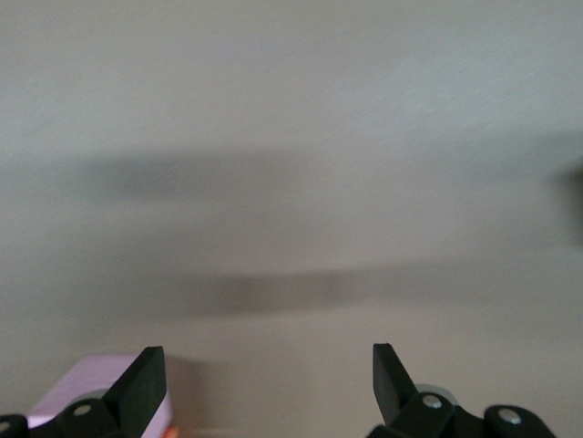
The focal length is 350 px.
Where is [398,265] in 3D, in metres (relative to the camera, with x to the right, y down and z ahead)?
(0.074, 0.032, 0.250)

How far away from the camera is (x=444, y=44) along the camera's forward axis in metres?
0.218

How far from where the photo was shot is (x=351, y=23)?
217 millimetres

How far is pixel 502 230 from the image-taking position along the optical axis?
24.2 centimetres

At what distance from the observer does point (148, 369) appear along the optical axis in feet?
0.432

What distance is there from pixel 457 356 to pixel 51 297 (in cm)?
30.9

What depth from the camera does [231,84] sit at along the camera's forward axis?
22.7 centimetres

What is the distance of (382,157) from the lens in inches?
9.22

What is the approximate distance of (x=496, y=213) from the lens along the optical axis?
0.787 ft

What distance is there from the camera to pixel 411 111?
0.228 meters

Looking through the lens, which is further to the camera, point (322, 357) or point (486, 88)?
point (322, 357)

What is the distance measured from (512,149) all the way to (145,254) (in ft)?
0.860

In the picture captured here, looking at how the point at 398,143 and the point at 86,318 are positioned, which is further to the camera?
the point at 86,318

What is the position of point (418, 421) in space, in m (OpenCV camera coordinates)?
(0.034, 0.054, 0.095)

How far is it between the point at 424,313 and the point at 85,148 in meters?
0.266

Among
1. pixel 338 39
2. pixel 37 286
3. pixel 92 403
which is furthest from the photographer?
pixel 37 286

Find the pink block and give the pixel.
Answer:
(78, 393)

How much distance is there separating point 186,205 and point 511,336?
0.838 feet
